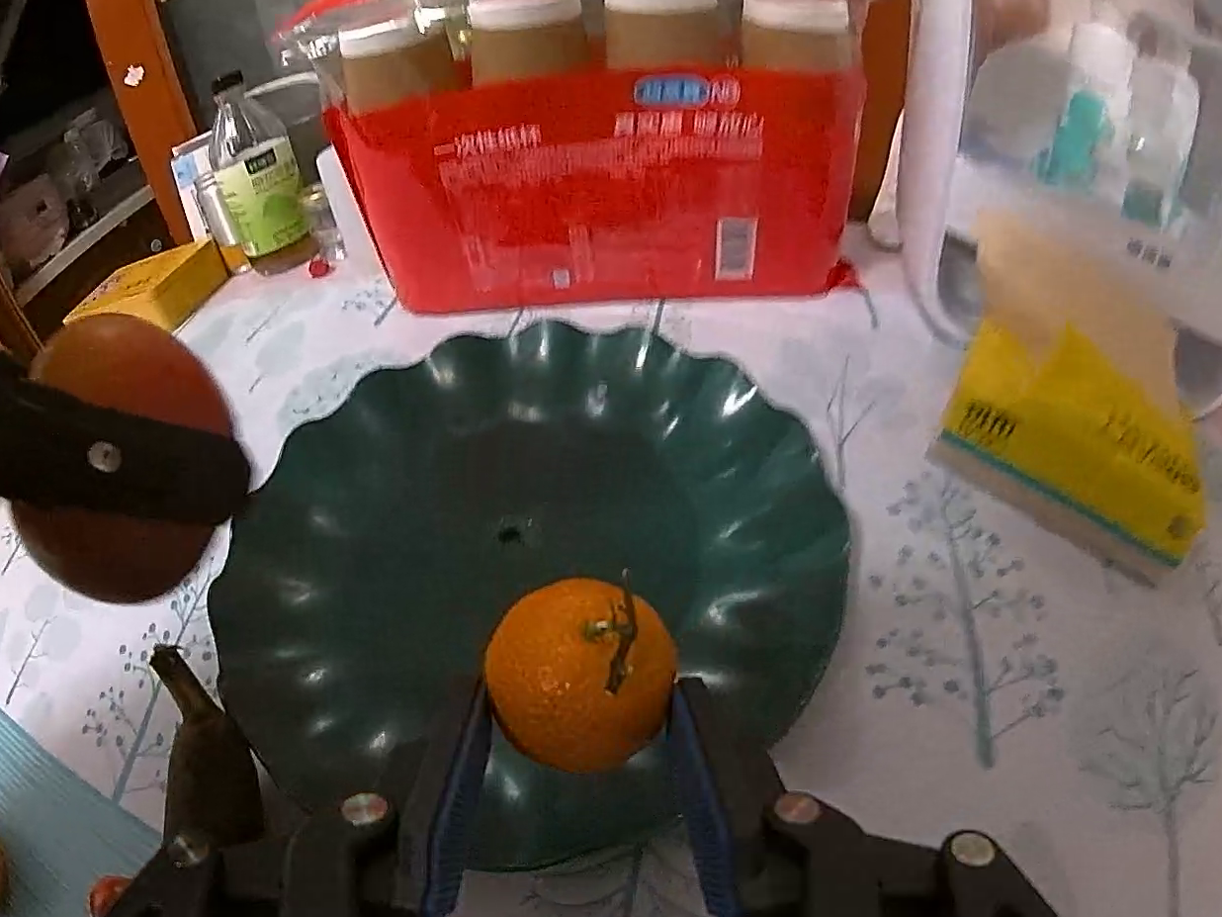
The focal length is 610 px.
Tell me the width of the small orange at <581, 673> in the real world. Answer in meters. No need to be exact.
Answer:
0.04 meters.
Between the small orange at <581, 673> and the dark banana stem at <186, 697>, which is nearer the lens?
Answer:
The small orange.
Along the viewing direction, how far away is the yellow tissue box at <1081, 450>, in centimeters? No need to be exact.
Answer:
18 centimeters.
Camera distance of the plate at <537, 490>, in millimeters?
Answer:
246 millimeters.
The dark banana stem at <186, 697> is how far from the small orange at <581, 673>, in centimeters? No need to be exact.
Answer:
14 centimeters.
